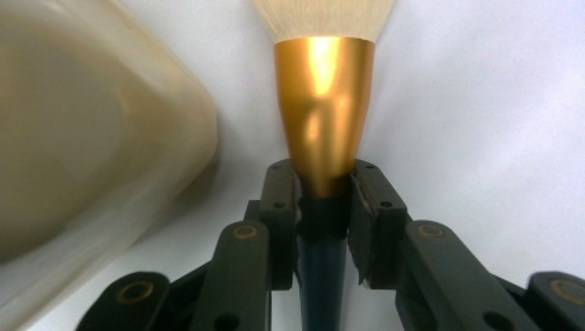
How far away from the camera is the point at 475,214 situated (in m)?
0.111

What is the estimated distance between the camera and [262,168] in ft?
0.351

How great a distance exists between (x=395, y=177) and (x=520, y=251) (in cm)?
5.8

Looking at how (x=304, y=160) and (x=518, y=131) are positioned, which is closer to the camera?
(x=304, y=160)

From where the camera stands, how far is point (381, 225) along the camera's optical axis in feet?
0.232

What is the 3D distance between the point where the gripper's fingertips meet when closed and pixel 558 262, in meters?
0.097

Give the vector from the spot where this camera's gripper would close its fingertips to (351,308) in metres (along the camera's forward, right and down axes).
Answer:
(0.002, 0.013, 0.048)

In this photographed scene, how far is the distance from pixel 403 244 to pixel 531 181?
2.95 inches

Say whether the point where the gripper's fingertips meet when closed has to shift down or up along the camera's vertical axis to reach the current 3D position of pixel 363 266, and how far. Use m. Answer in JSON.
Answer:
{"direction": "down", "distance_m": 0.019}

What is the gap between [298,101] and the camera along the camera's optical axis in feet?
0.258

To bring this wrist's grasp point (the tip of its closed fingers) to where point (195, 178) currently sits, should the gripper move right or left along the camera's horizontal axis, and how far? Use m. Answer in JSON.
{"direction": "left", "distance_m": 0.045}

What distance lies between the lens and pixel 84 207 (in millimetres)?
94

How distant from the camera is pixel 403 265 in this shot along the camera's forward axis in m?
0.073

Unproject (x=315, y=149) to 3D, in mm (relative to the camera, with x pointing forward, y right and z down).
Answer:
(81, 6, -4)

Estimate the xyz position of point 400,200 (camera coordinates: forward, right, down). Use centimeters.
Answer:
(7.2, 2.6, 0.8)

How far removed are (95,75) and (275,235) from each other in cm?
8.1

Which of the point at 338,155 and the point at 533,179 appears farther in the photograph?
the point at 533,179

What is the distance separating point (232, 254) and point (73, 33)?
8.9 cm

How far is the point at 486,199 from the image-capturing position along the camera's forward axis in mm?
110

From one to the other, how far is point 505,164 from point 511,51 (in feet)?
0.130

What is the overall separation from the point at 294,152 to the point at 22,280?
96mm

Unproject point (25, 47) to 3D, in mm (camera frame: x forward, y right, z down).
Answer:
(88, -79, -35)

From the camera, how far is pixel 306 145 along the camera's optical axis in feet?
0.267

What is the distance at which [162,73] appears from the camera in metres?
0.099
